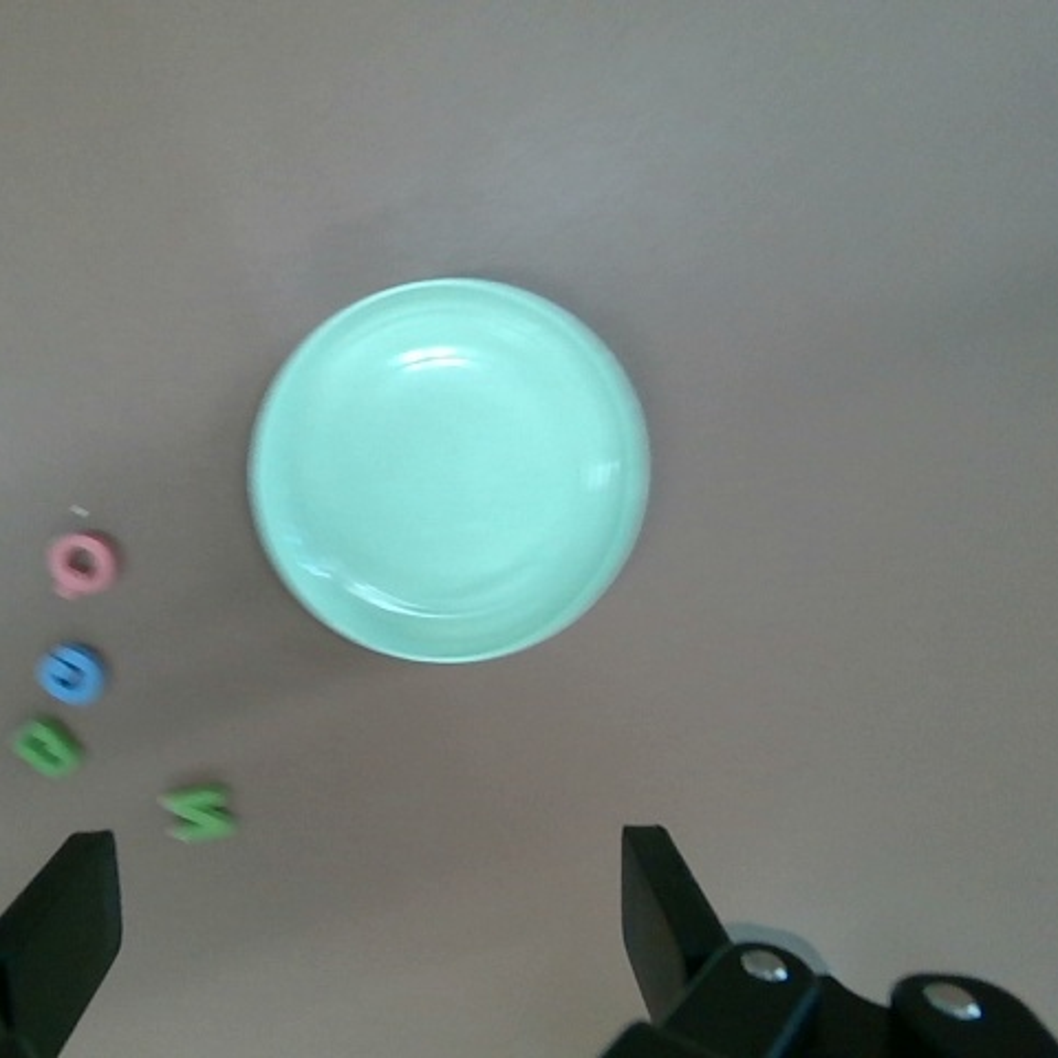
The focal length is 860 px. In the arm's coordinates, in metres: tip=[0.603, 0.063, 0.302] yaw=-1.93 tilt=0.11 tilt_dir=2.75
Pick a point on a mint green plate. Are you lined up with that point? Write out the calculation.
Mint green plate: pixel (448, 457)
Where the gripper would land: (402, 513)
Gap right in the picture ≈ 0.025 m
Gap up in the picture ≈ 0.031 m
Picture right, in the arm's axes = (cos(yaw), sin(yaw)) = (cos(-1.93), sin(-1.93)) = (-0.352, -0.936)
Picture up, in the arm's axes = (-sin(yaw), cos(yaw)) = (0.936, -0.352)
Move = gap right × picture right + gap up × picture up = 0.025 × (-0.352, -0.936) + 0.031 × (0.936, -0.352) = (0.020, -0.034) m
Goal = tip + move = (0.603, 0.063) + (0.020, -0.034) = (0.623, 0.029) m
Distance to move = √(0.020² + (-0.034)²) = 0.039 m
Lined up (within 0.02 m)? 0.039 ≥ 0.02, so no
